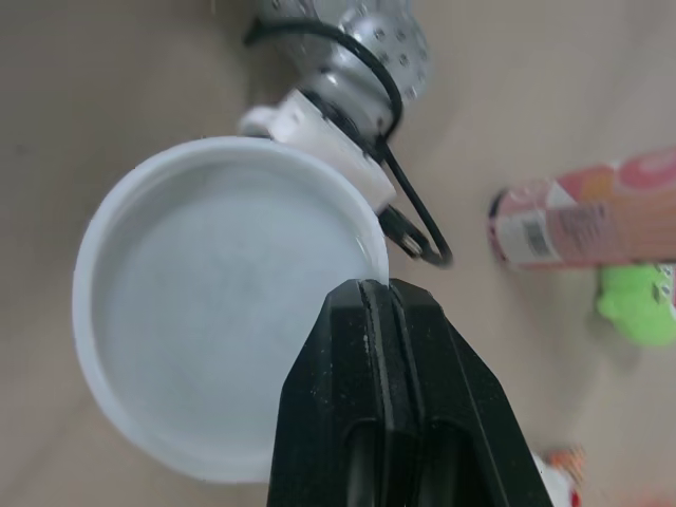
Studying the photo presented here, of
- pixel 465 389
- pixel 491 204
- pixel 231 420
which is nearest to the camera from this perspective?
pixel 465 389

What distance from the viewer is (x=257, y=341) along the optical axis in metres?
0.106

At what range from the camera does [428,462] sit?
0.059m

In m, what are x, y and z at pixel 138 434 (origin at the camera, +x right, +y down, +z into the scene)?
(-0.042, 0.037, 0.085)

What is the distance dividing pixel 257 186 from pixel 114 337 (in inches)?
1.87

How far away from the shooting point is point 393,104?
19.8 centimetres

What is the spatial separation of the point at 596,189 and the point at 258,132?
0.195 metres

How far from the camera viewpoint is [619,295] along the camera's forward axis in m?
0.328

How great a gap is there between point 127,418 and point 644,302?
0.368 meters

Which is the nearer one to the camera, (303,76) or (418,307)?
(418,307)

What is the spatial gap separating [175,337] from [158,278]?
15mm

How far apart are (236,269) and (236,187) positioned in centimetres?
2.1

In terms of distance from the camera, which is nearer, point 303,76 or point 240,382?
point 240,382

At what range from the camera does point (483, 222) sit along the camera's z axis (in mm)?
306

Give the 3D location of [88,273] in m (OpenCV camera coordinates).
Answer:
(-0.051, 0.004, 0.083)

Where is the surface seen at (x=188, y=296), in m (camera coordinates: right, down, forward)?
(-0.038, 0.010, 0.102)

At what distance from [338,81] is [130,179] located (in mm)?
131

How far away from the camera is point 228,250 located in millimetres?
105

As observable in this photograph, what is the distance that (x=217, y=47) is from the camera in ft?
0.743

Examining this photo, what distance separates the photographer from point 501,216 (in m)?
0.295

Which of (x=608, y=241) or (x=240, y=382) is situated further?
(x=608, y=241)

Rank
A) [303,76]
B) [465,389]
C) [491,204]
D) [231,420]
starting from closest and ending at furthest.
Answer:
[465,389] < [231,420] < [303,76] < [491,204]

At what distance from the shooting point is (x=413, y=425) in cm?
5.7
